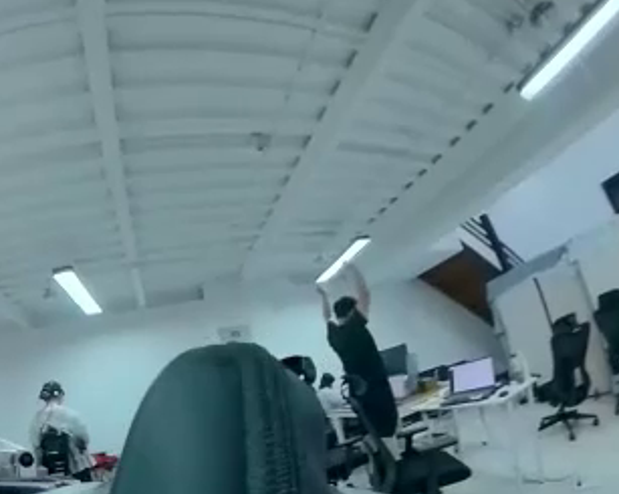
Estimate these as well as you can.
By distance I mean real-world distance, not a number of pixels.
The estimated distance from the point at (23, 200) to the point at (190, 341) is 9.3 feet.
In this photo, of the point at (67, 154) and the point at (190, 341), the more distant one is the point at (190, 341).
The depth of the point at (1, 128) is 4.1 feet.
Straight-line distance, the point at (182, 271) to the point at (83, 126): 8.1 feet.
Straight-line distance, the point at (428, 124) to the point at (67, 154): 9.3 feet.
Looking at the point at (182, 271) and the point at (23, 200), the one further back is the point at (182, 271).
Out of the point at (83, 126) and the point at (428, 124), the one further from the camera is the point at (428, 124).
